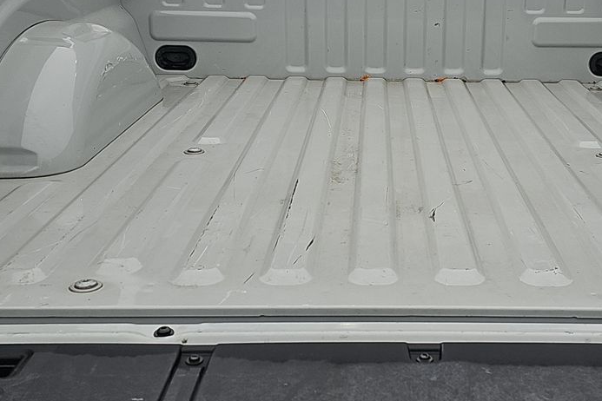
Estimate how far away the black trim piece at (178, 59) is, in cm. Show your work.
Endpoints: (154, 58), (197, 58)
Physical span: about 12.8 cm
Span in the image = 197 - 154 = 43 px
Focal length: about 920 px
Depth = focal length * physical span / span in the image = 920 * 12.8 / 43 = 273.9 cm
